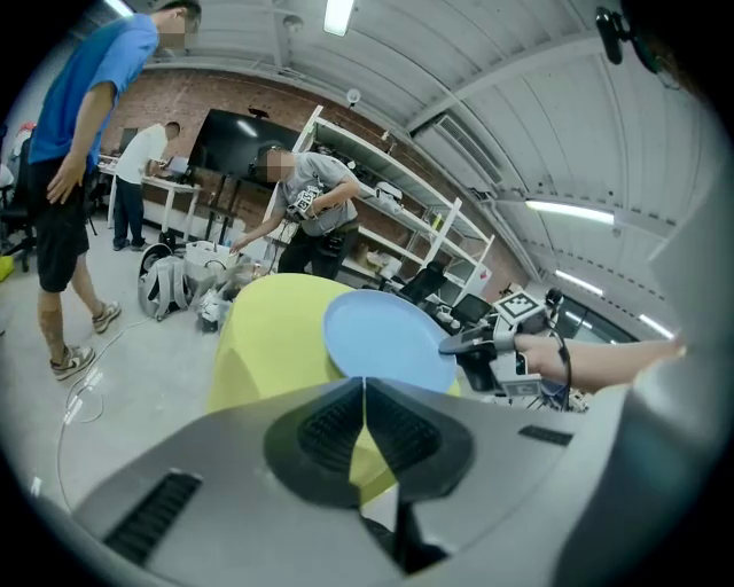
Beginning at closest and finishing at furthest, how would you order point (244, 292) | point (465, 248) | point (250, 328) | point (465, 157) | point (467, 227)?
point (250, 328)
point (244, 292)
point (465, 157)
point (467, 227)
point (465, 248)

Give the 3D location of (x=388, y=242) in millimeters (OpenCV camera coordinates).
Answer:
(290, -595, 1960)

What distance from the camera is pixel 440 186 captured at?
2.40 meters

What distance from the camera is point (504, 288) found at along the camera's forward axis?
3.95 metres

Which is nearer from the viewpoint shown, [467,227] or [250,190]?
[250,190]

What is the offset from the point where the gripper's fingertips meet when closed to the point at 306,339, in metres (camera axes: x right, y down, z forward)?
(-0.108, 0.029, 0.183)

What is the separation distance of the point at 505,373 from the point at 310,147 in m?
2.56

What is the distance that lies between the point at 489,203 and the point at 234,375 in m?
3.58

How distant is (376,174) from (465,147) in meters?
1.20

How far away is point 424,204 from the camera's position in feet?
8.02

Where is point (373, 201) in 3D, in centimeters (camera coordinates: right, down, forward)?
(12.9, -118.2, 206.1)

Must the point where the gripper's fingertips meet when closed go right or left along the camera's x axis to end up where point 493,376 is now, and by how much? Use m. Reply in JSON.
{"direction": "right", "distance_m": 0.197}

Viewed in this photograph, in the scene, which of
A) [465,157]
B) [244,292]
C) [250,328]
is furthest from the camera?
[465,157]

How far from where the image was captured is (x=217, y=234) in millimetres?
1710

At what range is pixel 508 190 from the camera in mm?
2152

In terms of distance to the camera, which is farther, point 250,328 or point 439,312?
point 439,312

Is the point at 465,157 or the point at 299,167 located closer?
the point at 299,167

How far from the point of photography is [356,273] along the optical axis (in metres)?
2.65

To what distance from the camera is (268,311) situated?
31.1 centimetres

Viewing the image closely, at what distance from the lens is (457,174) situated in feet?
7.08

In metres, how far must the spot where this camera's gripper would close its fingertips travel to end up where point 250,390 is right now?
0.18

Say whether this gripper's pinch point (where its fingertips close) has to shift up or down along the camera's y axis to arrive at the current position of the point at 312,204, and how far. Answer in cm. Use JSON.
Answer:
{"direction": "up", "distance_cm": 54.2}

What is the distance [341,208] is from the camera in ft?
3.56

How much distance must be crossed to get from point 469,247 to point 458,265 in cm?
53.7

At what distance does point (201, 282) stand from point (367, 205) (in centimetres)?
213.1

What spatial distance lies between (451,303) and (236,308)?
9.978 feet

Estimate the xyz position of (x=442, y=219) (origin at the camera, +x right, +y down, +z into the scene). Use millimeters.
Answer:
(1182, -1110, 2353)
